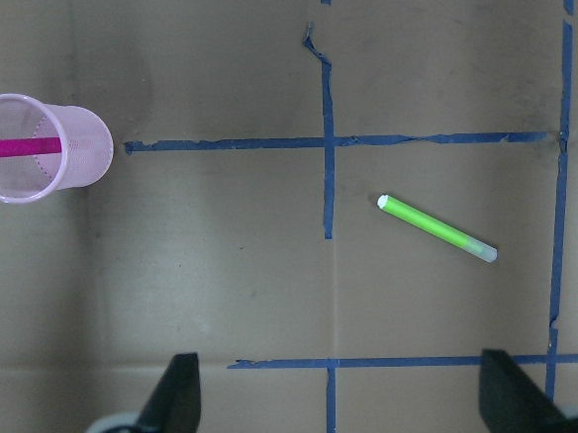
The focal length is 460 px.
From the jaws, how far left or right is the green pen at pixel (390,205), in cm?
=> right: 7.5 cm
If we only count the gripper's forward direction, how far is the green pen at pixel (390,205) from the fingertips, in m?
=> around 0.305 m
